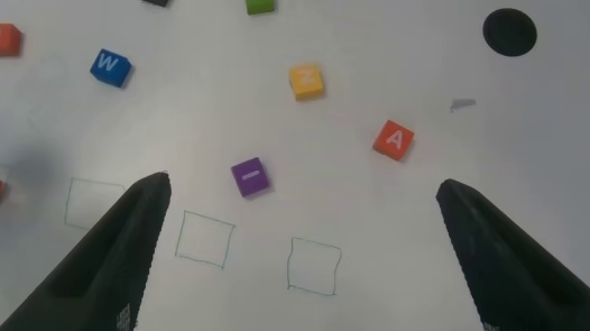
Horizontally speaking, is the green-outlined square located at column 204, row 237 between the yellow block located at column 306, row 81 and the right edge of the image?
No
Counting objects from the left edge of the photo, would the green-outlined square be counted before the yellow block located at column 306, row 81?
Yes
